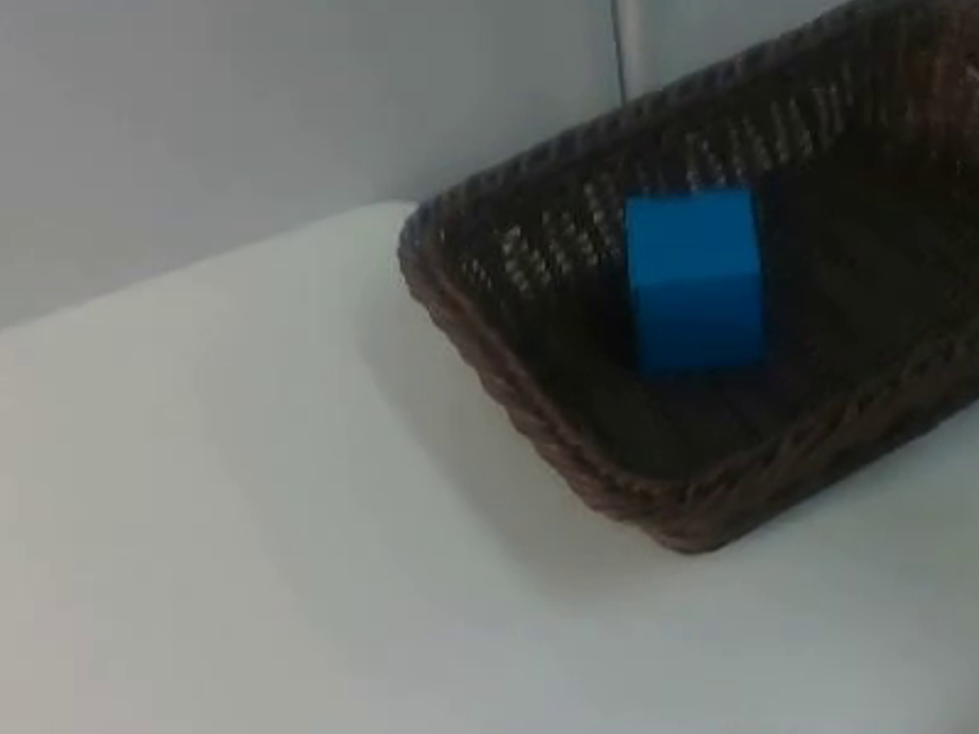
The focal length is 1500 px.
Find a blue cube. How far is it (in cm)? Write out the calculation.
Position in the image: (693, 258)
Edge pixels: (688, 198), (702, 369)
Size in the image = √((702 - 688)² + (369 - 198)²) = 172 px
Actual size ≈ 6.8 cm
Depth = focal length · actual size / size in the image = 1500 · 6.8 / 172 = 59.3 cm
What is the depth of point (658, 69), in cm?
73.1
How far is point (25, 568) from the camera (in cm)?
58.1
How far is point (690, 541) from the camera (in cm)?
55.4
